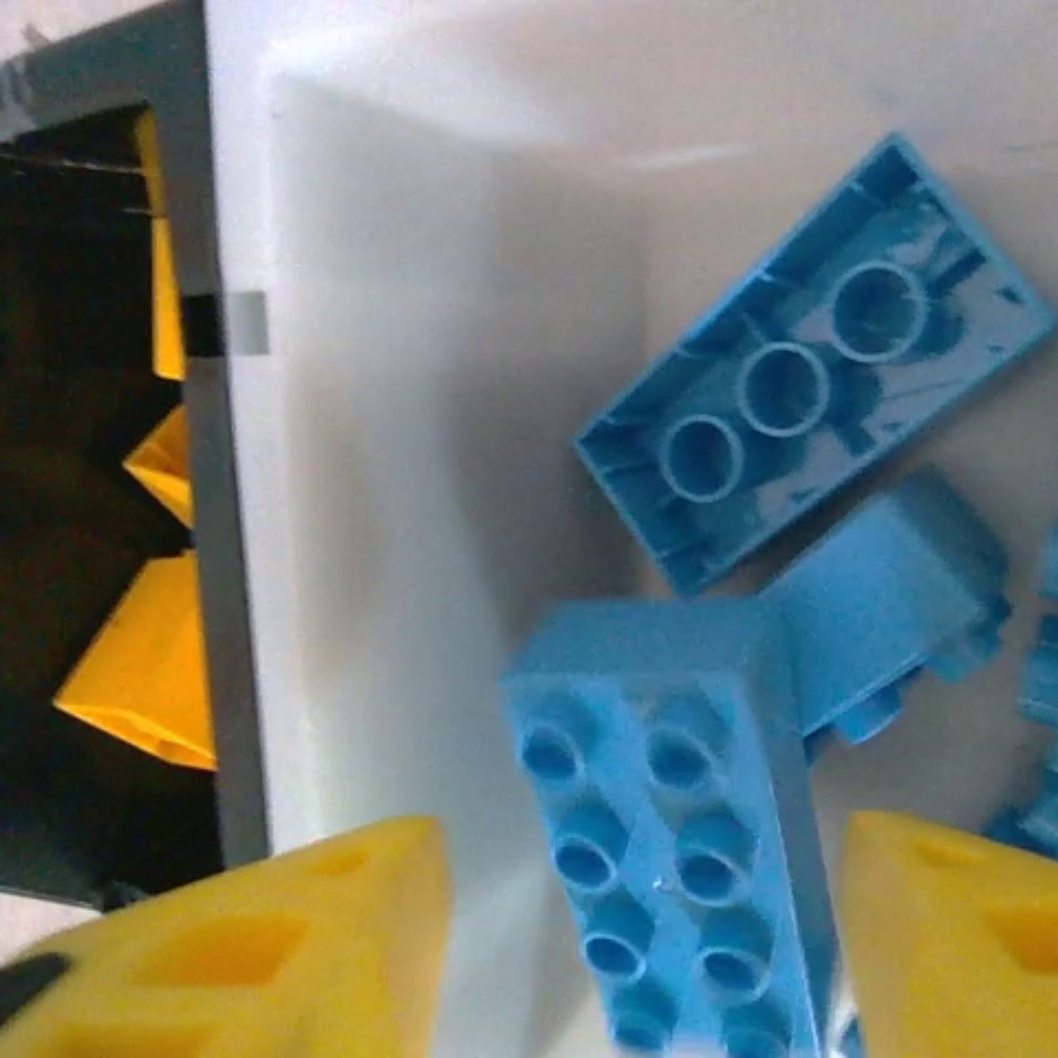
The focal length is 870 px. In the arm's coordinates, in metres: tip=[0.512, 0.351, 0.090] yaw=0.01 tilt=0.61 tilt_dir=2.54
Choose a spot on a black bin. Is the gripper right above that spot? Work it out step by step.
Black bin: at (42, 441)
Where the gripper would land: (682, 821)
Offset right in the image ≈ -0.157 m
Offset up in the image ≈ 0.045 m
Image right, in the arm's axes = (cos(yaw), sin(yaw)) = (cos(0.01), sin(0.01)) = (1.000, 0.010)
Image up, in the arm's axes = (-sin(yaw), cos(yaw)) = (-0.010, 1.000)
Move = offset right × image right + offset up × image up = -0.157 × (1.000, 0.010) + 0.045 × (-0.010, 1.000) = (-0.157, 0.043) m
Goal = tip + move = (0.512, 0.351) + (-0.157, 0.043) = (0.355, 0.394) m
Distance to move = √((-0.157)² + 0.043²) = 0.163 m
Lined up (within 0.02 m)? 0.163 ≥ 0.02, so no
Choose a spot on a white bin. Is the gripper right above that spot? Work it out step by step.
White bin: at (419, 441)
Where the gripper would land: (682, 821)
Offset right in the image ≈ -0.034 m
Offset up in the image ≈ 0.044 m
Image right, in the arm's axes = (cos(yaw), sin(yaw)) = (cos(0.01), sin(0.01)) = (1.000, 0.010)
Image up, in the arm's axes = (-sin(yaw), cos(yaw)) = (-0.010, 1.000)
Move = offset right × image right + offset up × image up = -0.034 × (1.000, 0.010) + 0.044 × (-0.010, 1.000) = (-0.034, 0.044) m
Goal = tip + move = (0.512, 0.351) + (-0.034, 0.044) = (0.478, 0.395) m
Distance to move = √((-0.034)² + 0.044²) = 0.056 m
Lined up (within 0.02 m)? 0.056 ≥ 0.02, so no
